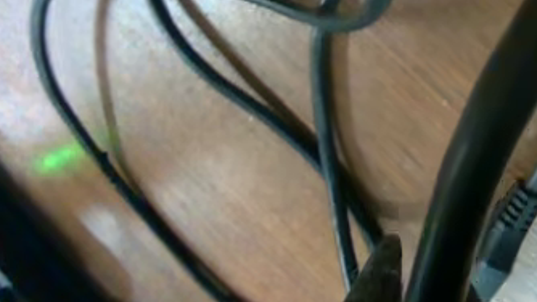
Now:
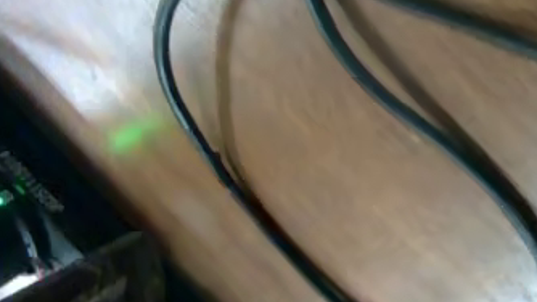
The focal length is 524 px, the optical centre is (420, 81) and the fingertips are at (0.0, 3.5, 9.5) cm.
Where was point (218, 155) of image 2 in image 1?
[105, 155]
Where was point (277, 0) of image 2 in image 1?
[134, 2]
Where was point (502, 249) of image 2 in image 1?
[329, 217]
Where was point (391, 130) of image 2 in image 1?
[231, 113]
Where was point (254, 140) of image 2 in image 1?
[136, 140]
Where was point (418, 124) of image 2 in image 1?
[248, 102]
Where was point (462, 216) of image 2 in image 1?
[296, 189]
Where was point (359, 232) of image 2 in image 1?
[225, 220]
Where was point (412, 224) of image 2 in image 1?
[262, 204]
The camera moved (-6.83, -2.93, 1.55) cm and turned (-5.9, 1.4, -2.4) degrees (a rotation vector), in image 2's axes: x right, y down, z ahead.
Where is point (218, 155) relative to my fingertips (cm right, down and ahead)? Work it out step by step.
Same point in image 1: (105, 155)
Lens distortion: small
With the camera's turn undone = (105, 155) rotated by (5.9, -1.4, 2.4) degrees = (88, 88)
Parallax in x = 88 - 218 = -130 px
Pixels from centre = 88 - 420 = -332 px
Depth = (focal length · move right - pixels from centre · move ahead) / parallax = (524 · (-6.83) - (-332) · 1.55) / (-130) = (-3578.92 - (-514.6)) / (-130) = -3064.32 / (-130) = 23.6 cm
Right of the camera = (x - centre x) · depth / focal length = (218 - 420) · 23.6 / 524 = -9.1 cm
Down from the camera = (y - centre y) · depth / focal length = (155 - 81) · 23.6 / 524 = 3.3 cm
Offset = (right, down, depth) - fingertips = (-9.1, 3.3, 23.6) - (0.0, 3.5, 9.5) = (-9.1, -0.2, 14.1) cm
Between the fingers? no
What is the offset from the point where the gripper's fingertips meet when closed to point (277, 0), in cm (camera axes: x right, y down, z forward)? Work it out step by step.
Same point in image 1: (134, 2)
Lens distortion: small
With the camera's turn undone = (134, 2) rotated by (5.9, -1.4, 2.4) degrees = (115, -69)
Parallax in x = 115 - 277 = -162 px
Pixels from centre = 115 - 420 = -305 px
Depth = (focal length · move right - pixels from centre · move ahead) / parallax = (524 · (-6.83) - (-305) · 1.55) / (-162) = (-3578.92 - (-472.75)) / (-162) = -3106.17 / (-162) = 19.2 cm
Right of the camera = (x - centre x) · depth / focal length = (277 - 420) · 19.2 / 524 = -5.2 cm
Down from the camera = (y - centre y) · depth / focal length = (0 - 81) · 19.2 / 524 = -3.0 cm
Offset = (right, down, depth) - fingertips = (-5.2, -3.0, 19.2) - (0.0, 3.5, 9.5) = (-5.2, -6.5, 9.7) cm
Between the fingers? no
